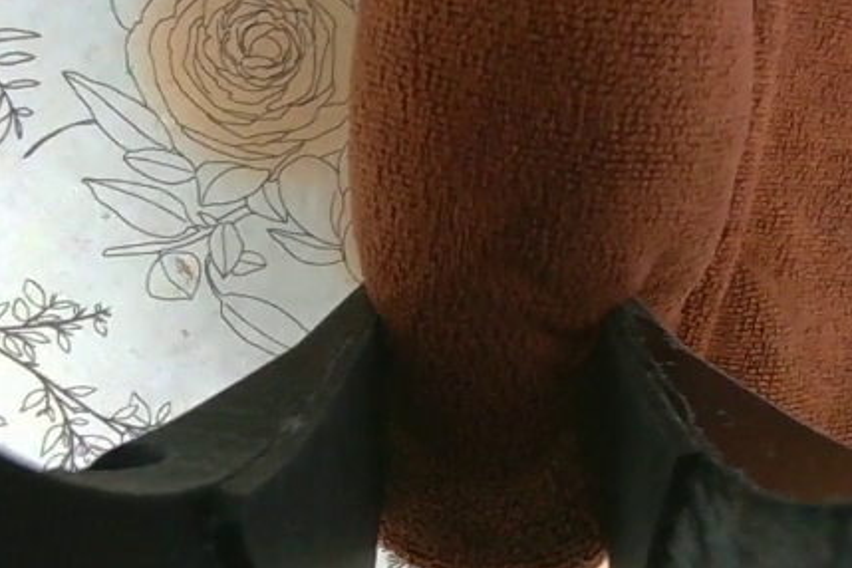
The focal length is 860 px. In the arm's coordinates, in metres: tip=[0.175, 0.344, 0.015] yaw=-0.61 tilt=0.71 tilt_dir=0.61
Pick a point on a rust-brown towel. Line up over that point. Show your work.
Rust-brown towel: at (672, 62)
Where the gripper would land: (491, 297)
Gap right in the picture ≈ 0.015 m
Gap up in the picture ≈ 0.043 m
Picture right, in the arm's axes = (cos(yaw), sin(yaw)) = (cos(-0.61), sin(-0.61)) = (0.820, -0.573)
Picture up, in the arm's axes = (-sin(yaw), cos(yaw)) = (0.573, 0.820)
Move = gap right * picture right + gap up * picture up = 0.015 * (0.820, -0.573) + 0.043 * (0.573, 0.820) = (0.037, 0.027) m
New position = tip + move = (0.175, 0.344) + (0.037, 0.027) = (0.212, 0.371) m
Length of the move = sqrt(0.037^2 + 0.027^2) = 0.046 m
Already lined up (within 0.02 m)? 0.046 >= 0.02, so no
